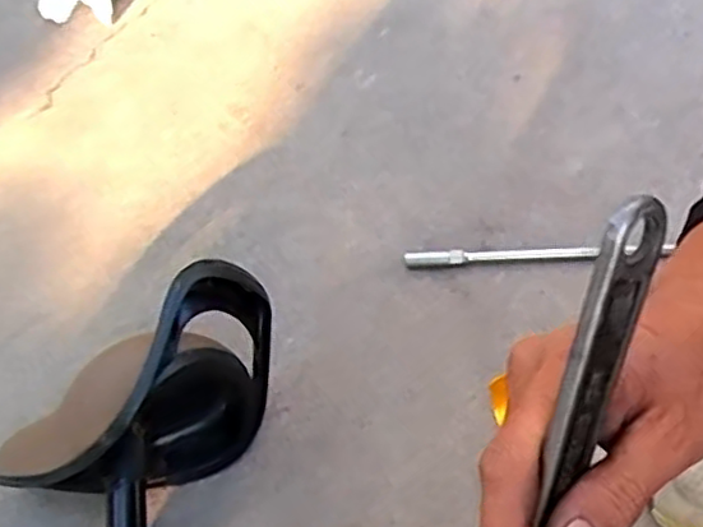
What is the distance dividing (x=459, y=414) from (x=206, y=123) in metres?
0.38

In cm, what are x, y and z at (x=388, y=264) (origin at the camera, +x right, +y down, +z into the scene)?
(3.1, 0.1, 65.7)

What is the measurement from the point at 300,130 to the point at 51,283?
0.26 m

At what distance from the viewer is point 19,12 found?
871mm

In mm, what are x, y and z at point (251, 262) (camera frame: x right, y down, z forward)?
(-82, -1, 667)

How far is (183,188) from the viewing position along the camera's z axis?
28.43 inches

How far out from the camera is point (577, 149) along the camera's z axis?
0.70m

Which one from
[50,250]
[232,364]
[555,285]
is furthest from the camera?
[50,250]

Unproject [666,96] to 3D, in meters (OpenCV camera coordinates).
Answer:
(0.297, -0.158, 0.723)

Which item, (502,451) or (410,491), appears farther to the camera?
(410,491)

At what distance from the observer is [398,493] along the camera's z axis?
54.2cm

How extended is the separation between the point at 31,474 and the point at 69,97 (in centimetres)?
41.7

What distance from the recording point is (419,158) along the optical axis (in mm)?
718

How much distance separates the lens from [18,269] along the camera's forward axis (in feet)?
2.26

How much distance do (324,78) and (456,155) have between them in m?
0.17

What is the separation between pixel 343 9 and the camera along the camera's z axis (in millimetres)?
858

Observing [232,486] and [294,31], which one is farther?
[294,31]

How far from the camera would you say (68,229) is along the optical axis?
27.52 inches

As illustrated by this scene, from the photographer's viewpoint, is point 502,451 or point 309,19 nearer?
point 502,451

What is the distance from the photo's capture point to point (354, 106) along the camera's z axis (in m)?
0.77

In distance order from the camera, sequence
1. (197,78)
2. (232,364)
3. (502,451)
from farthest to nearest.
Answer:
1. (197,78)
2. (232,364)
3. (502,451)

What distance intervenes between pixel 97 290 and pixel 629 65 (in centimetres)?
53.4

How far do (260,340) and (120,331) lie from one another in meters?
0.14
